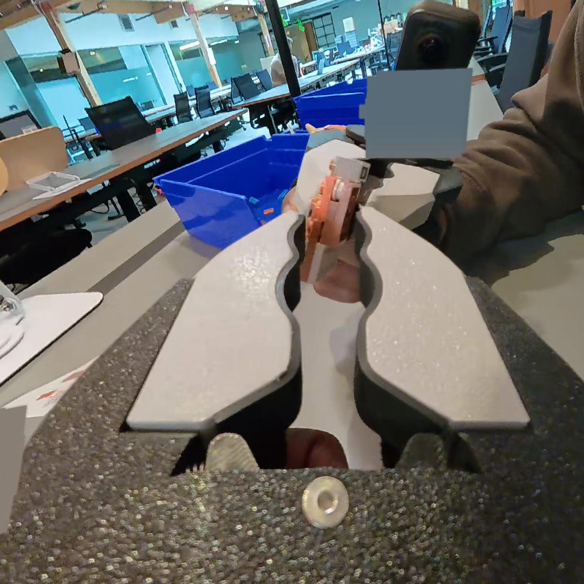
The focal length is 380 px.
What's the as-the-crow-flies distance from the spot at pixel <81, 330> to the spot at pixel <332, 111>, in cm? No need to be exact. 74
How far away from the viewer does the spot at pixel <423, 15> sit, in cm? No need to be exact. 20
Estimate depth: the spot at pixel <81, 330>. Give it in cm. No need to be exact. 47
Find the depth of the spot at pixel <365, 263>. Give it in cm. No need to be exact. 10
